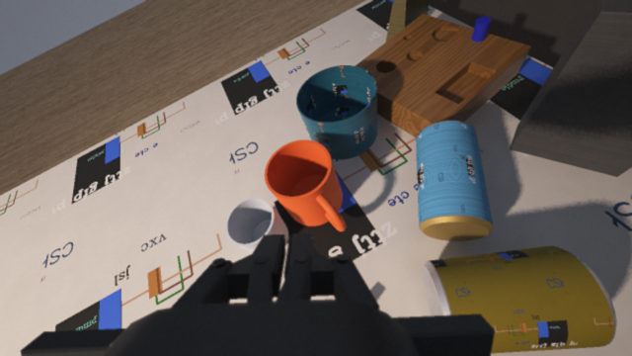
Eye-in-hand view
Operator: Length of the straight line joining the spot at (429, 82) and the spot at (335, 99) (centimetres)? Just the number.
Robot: 13.7
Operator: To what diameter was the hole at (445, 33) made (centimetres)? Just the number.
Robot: 3.9
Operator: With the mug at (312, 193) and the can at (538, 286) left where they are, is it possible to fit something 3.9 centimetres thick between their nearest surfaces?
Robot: Yes.
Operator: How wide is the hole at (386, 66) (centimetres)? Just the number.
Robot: 3.1
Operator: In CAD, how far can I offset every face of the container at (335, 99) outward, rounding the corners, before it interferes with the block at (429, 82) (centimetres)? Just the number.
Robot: 0.6
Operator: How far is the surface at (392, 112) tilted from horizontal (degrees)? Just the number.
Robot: 90
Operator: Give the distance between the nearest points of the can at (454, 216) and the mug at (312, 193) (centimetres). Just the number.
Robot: 7.6
